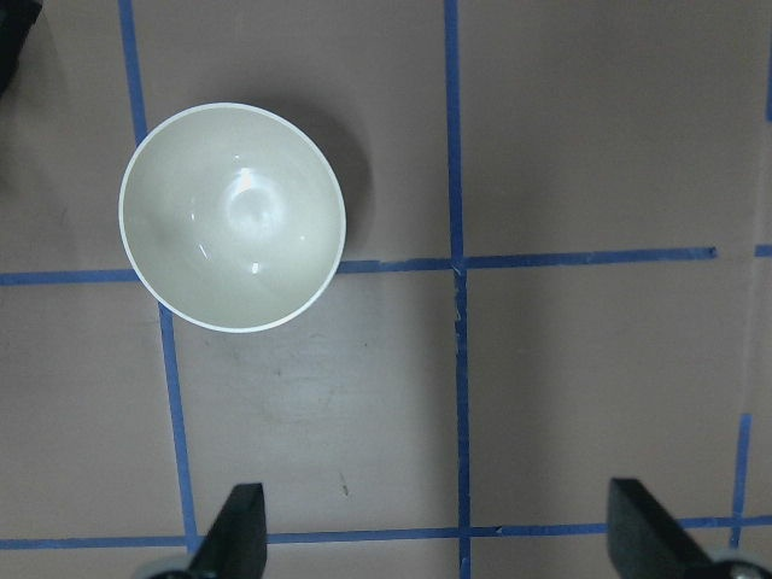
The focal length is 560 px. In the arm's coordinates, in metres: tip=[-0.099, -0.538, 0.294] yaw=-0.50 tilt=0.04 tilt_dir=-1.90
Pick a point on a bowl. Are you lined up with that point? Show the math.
Bowl: at (232, 214)
Spot straight below the gripper: (404, 306)
Gap right in the picture ≈ -0.136 m
Gap up in the picture ≈ 0.077 m
Picture right, in the arm's axes = (cos(yaw), sin(yaw)) = (cos(-0.50), sin(-0.50)) = (0.878, -0.479)
Picture up, in the arm's axes = (-sin(yaw), cos(yaw)) = (0.479, 0.878)
Move = gap right × picture right + gap up × picture up = -0.136 × (0.878, -0.479) + 0.077 × (0.479, 0.878) = (-0.083, 0.133) m
Target = tip + move = (-0.099, -0.538) + (-0.083, 0.133) = (-0.182, -0.405) m
Length of the move = √((-0.083)² + 0.133²) = 0.157 m
Lined up (within 0.02 m)? 0.157 ≥ 0.02, so no
